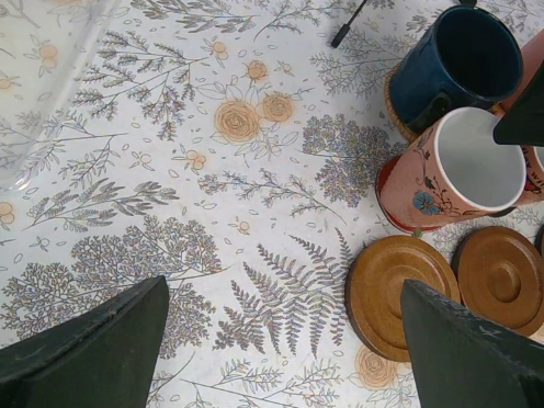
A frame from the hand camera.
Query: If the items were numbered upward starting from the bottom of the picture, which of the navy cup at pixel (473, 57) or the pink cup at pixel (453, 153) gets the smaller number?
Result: The pink cup.
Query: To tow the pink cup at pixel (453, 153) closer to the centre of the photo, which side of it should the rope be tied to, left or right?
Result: Left.
